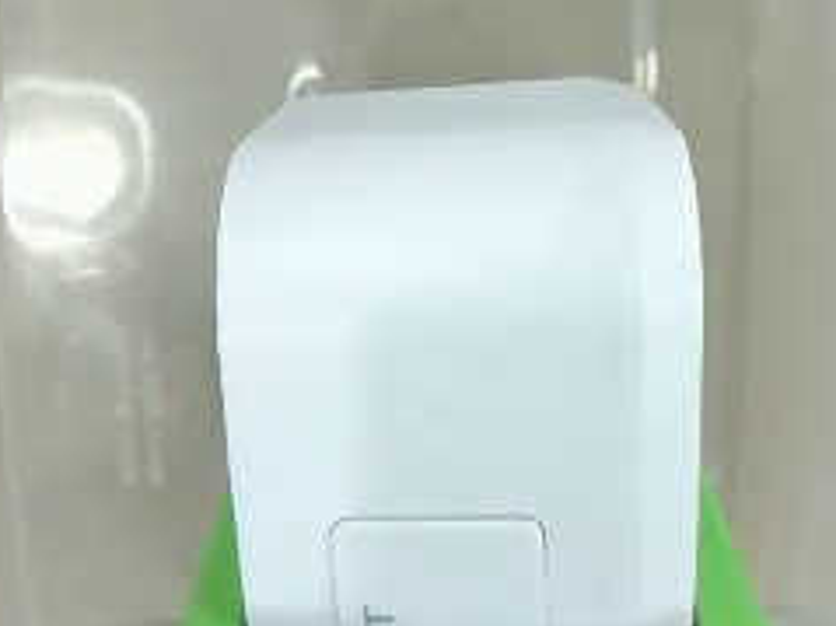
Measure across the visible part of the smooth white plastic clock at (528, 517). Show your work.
Physical size ~ 4.3 cm
Edge pixels: (236, 517), (697, 517)
Size in pixels = 697 - 236 = 461 px
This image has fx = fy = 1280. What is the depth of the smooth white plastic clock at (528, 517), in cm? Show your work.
Depth = focal length * physical size / size in pixels = 1280 * 4.3 / 461 = 11.9 cm
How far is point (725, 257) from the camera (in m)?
0.228
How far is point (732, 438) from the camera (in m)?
0.233
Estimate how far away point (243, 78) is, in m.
0.218
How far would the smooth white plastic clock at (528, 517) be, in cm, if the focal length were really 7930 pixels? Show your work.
Depth = focal length * physical size / size in pixels = 7930 * 4.3 / 461 = 74.0 cm
